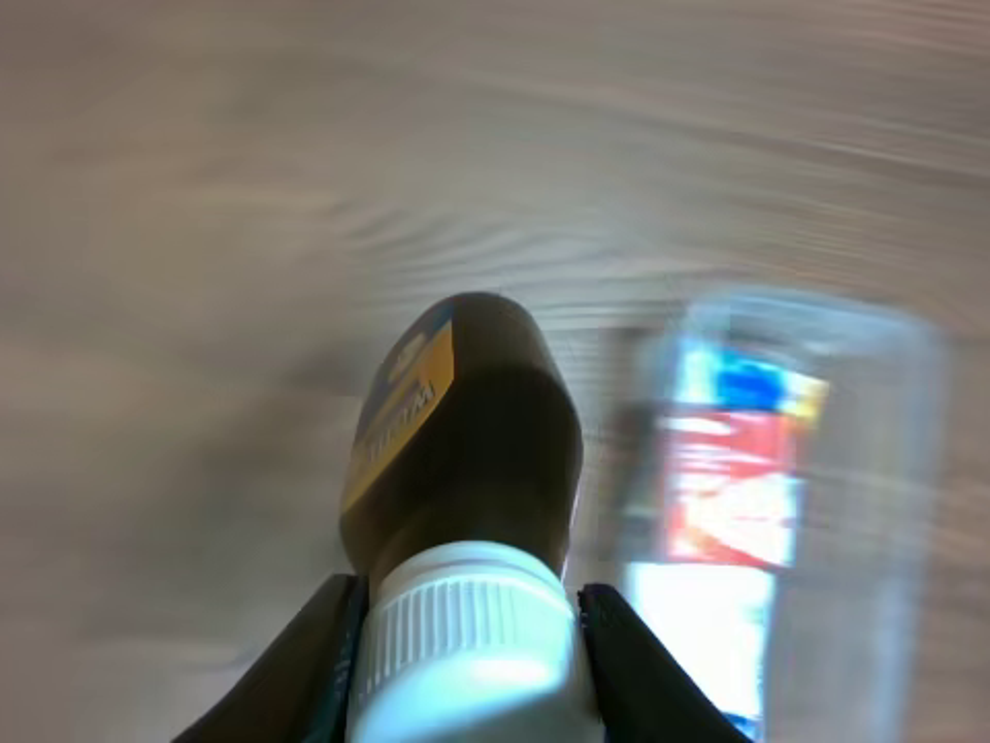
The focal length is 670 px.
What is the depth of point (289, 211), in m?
0.412
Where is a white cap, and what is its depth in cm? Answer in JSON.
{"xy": [473, 673], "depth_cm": 7.0}
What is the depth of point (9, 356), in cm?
39.4
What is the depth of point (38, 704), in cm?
39.4
